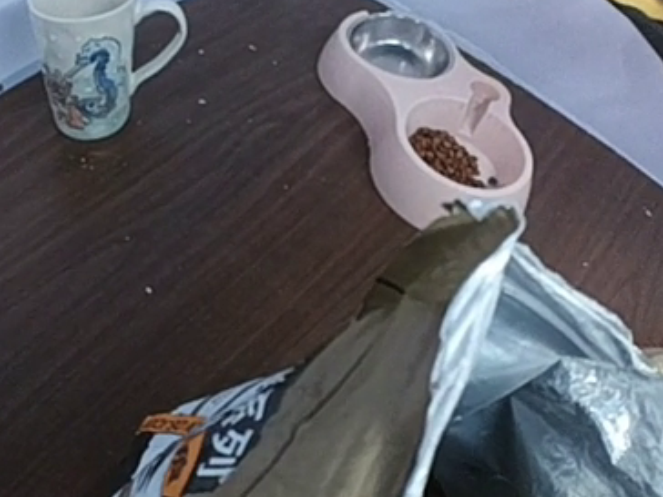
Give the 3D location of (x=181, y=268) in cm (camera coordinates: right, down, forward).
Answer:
(-11.9, 1.5, 47.5)

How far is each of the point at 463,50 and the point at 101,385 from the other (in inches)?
25.74

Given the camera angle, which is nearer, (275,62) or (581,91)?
(275,62)

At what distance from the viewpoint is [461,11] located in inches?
30.98

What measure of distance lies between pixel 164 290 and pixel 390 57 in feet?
1.224

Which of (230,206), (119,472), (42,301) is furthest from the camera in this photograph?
(230,206)

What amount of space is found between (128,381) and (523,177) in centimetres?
38.5

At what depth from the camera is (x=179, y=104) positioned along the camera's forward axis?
586mm

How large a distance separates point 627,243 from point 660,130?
0.691ft

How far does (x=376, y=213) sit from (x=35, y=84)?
1.226 feet

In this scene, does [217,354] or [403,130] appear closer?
[217,354]

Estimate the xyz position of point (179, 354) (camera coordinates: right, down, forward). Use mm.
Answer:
(-111, 76, 431)

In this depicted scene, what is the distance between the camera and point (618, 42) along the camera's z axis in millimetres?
676

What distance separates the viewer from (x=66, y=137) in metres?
0.533

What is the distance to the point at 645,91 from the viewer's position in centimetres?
68.8

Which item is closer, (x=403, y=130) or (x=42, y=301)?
(x=42, y=301)

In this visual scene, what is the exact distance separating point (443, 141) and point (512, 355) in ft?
1.561

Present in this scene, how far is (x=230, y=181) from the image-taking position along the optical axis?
538mm

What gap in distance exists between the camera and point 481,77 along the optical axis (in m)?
0.630

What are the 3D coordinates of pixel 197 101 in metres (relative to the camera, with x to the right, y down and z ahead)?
(-0.134, -0.148, 0.594)

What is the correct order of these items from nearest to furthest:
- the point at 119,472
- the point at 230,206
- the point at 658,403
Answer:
the point at 658,403
the point at 119,472
the point at 230,206

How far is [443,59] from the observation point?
0.645m

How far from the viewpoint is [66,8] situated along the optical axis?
0.478m
